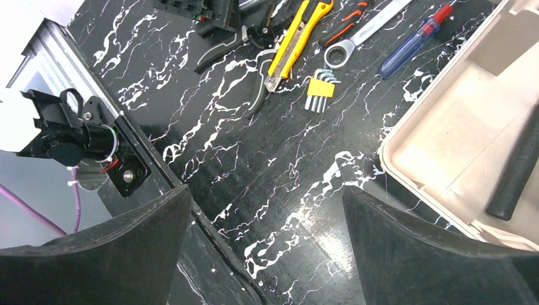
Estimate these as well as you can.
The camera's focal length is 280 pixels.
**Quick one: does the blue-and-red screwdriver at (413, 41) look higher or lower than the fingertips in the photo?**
higher

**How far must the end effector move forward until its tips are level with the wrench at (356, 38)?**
260 mm

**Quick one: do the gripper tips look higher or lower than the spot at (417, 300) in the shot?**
higher

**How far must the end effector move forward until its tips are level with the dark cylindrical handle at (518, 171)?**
82 mm

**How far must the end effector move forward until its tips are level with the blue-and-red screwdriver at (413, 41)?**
227 mm

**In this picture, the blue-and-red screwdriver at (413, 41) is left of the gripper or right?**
right

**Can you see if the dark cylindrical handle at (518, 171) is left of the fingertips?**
nope

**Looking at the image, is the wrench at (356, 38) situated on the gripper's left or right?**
right

